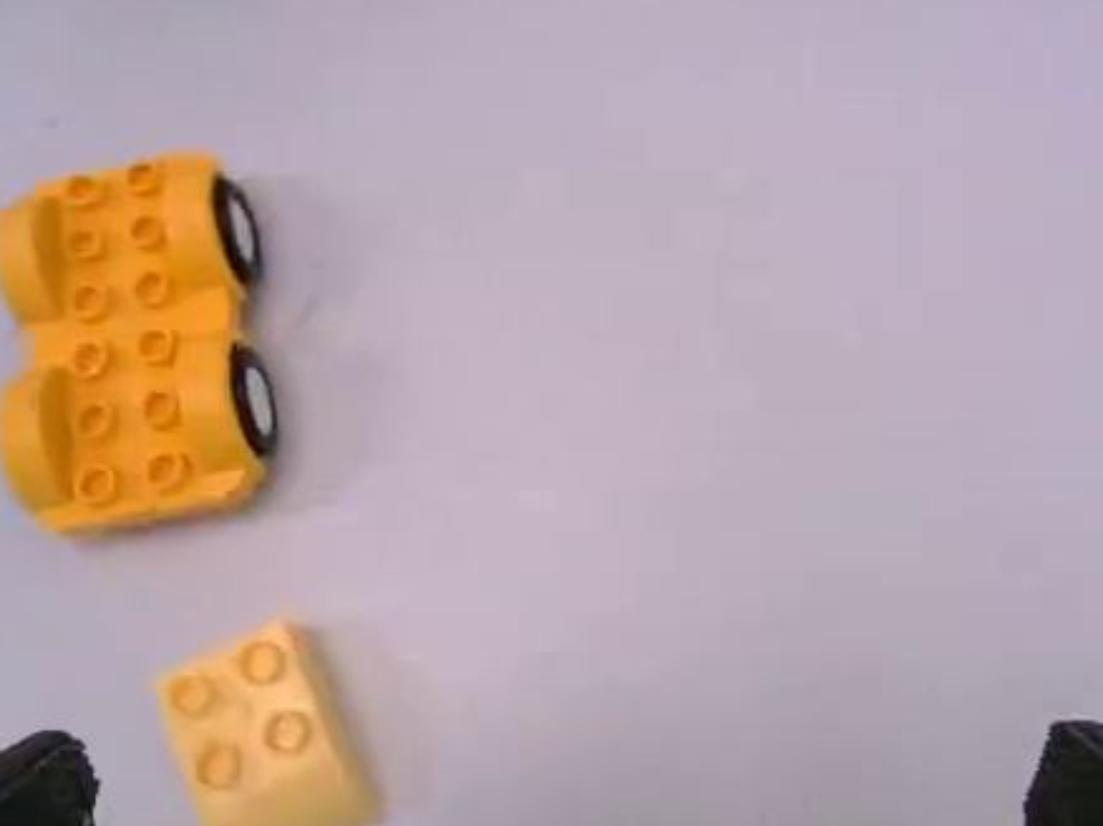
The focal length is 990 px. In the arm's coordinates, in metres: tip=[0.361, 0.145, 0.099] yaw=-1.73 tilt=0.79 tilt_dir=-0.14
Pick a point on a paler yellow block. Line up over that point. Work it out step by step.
Paler yellow block: at (270, 769)
Spot straight below the gripper: (589, 777)
Offset right in the image ≈ -0.067 m
Offset up in the image ≈ 0.002 m
Image right, in the arm's axes = (cos(yaw), sin(yaw)) = (cos(-1.73), sin(-1.73)) = (-0.159, -0.987)
Image up, in the arm's axes = (-sin(yaw), cos(yaw)) = (0.987, -0.159)
Move = offset right × image right + offset up × image up = -0.067 × (-0.159, -0.987) + 0.002 × (0.987, -0.159) = (0.013, 0.066) m
Goal = tip + move = (0.361, 0.145) + (0.013, 0.066) = (0.374, 0.211) m
Distance to move = √(0.013² + 0.066²) = 0.067 m
Lined up before moving (within 0.02 m)? 0.067 ≥ 0.02, so no
